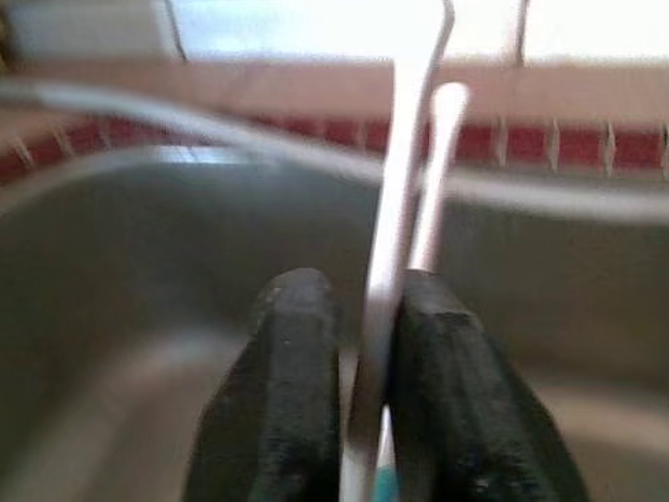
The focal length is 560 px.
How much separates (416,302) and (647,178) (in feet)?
0.513

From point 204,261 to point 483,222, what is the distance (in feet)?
0.464

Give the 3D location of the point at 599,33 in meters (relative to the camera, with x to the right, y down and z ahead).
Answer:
(0.120, -0.099, 0.257)

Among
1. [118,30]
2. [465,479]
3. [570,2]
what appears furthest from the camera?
[118,30]

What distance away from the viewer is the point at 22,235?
24.7 cm

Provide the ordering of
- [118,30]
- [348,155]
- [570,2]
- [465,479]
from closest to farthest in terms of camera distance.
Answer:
1. [465,479]
2. [348,155]
3. [570,2]
4. [118,30]

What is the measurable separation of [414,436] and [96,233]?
239 mm

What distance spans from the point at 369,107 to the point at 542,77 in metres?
0.078

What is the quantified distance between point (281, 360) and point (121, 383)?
271 millimetres

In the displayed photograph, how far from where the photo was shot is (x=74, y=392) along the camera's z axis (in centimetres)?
29.0

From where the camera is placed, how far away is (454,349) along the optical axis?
0.233 ft

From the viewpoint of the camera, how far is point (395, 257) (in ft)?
0.283

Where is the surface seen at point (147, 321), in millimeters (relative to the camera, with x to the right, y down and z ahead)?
(-107, 40, 306)

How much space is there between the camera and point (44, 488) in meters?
0.265

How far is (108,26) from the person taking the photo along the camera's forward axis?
1.021 ft

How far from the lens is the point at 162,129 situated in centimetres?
24.9

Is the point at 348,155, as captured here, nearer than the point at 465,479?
No

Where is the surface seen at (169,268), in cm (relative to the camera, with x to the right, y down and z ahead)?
(-8.9, 0.9, 28.8)

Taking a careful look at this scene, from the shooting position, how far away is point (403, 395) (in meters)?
0.077

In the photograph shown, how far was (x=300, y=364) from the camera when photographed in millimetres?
67

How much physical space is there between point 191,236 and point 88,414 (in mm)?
117

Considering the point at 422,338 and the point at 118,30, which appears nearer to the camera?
the point at 422,338
